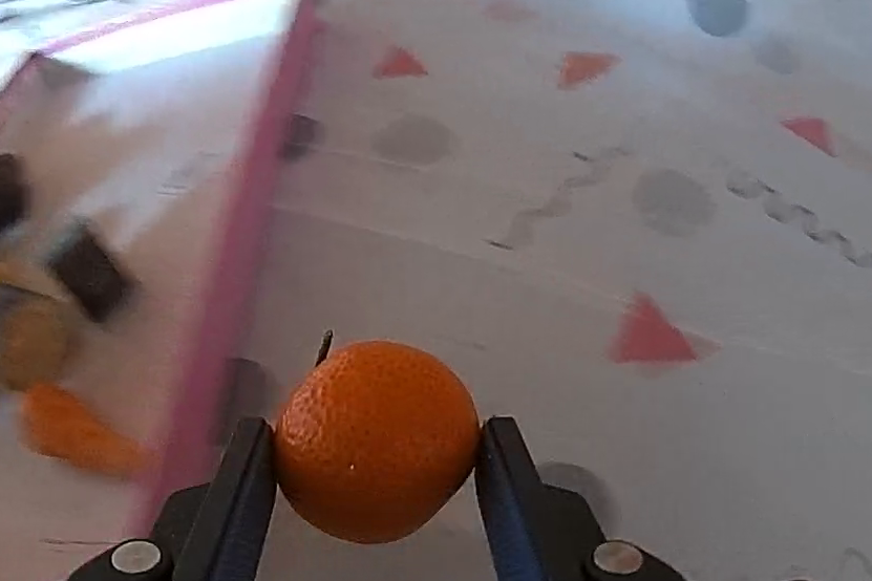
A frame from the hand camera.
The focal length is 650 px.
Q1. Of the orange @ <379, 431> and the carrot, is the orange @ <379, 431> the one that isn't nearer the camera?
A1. no

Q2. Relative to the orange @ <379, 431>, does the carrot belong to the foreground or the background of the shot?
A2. the background

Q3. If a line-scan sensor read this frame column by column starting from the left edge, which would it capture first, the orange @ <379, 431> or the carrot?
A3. the carrot

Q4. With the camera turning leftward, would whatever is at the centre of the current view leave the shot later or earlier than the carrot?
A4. earlier

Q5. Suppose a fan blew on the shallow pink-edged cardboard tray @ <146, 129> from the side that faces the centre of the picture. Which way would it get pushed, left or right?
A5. left

